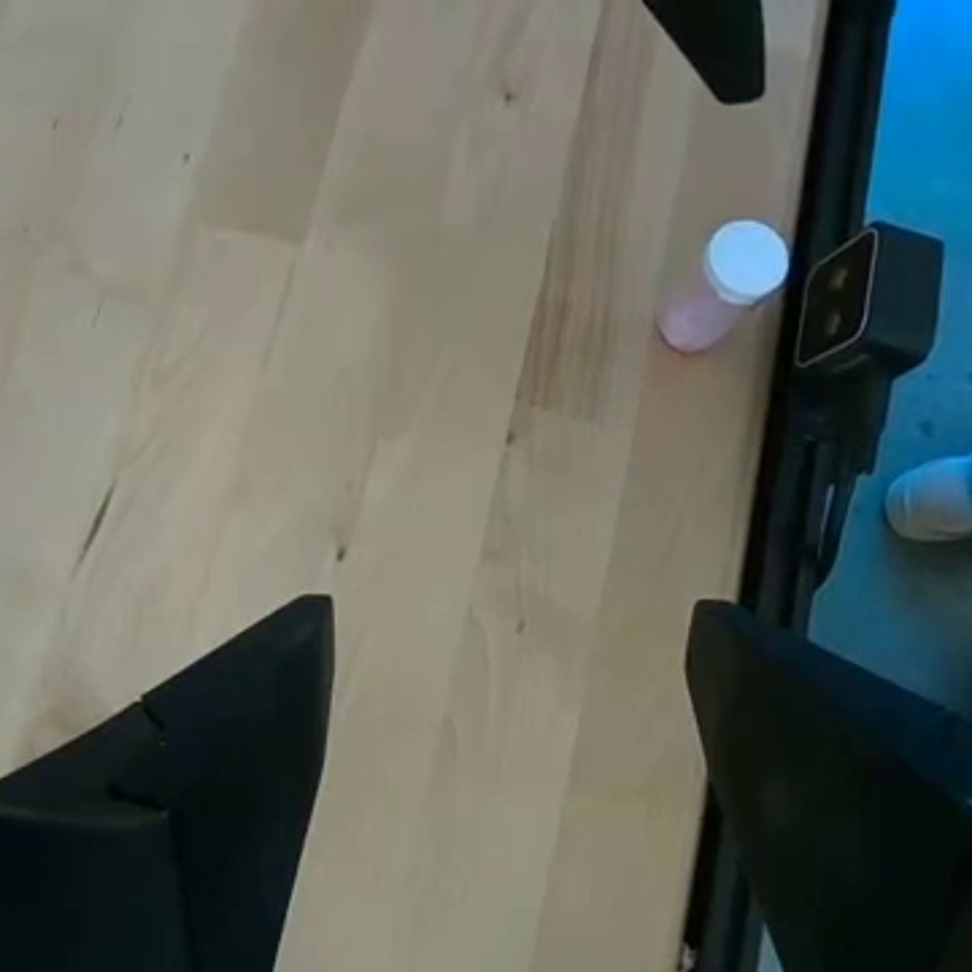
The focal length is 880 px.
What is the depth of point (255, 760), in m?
0.077
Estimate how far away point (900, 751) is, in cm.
6.7
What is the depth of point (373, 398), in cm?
32.9
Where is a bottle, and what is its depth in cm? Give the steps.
Position in the image: (741, 274)
Edge pixels: (700, 265), (746, 311)
Span in pixels = √((746 - 700)² + (311 - 265)²) = 65 px
Physical span ≈ 2.1 cm
Distance from the camera = focal length · physical span / span in pixels = 880 · 2.1 / 65 = 28.4 cm
